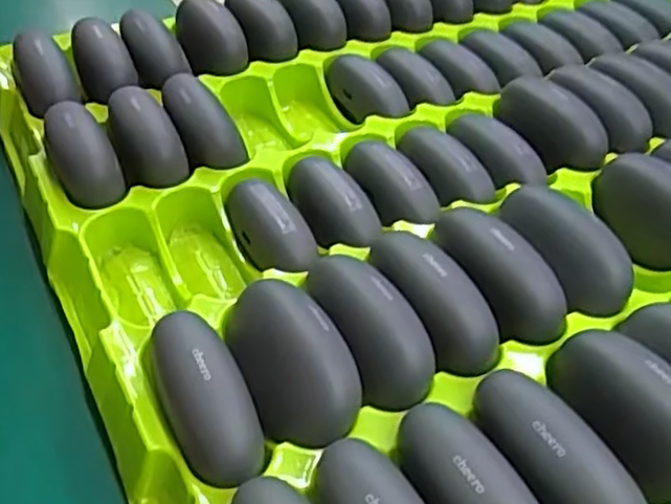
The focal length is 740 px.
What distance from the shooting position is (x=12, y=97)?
1.253ft

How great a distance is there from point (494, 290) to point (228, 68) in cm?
21.1

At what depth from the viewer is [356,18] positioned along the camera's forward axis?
0.425 m

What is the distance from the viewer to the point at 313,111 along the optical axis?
42.1 cm

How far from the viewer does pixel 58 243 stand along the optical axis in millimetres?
311

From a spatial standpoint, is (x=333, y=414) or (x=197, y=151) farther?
(x=197, y=151)

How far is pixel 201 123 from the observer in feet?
1.128

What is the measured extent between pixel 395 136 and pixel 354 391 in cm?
16.2

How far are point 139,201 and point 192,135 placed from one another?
0.137 feet

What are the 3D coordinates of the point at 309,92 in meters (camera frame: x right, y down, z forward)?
(-0.015, -0.089, 0.417)

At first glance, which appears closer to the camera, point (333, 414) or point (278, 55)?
point (333, 414)

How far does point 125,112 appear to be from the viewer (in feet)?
1.138

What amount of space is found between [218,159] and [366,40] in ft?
0.454

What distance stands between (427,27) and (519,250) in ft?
0.717

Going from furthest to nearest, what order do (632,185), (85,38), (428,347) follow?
(85,38) > (632,185) > (428,347)

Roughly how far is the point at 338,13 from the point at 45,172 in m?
0.189

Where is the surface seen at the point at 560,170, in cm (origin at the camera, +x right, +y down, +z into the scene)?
(10.6, -3.9, 35.4)

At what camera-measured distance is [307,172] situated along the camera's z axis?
0.339 meters

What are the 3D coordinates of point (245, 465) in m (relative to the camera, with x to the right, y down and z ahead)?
(-0.028, 0.067, 0.231)

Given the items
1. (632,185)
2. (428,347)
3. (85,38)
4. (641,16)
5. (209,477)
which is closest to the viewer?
(209,477)

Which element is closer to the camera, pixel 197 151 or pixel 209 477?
pixel 209 477

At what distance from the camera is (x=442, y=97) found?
1.297ft

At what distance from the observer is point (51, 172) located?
0.334 m
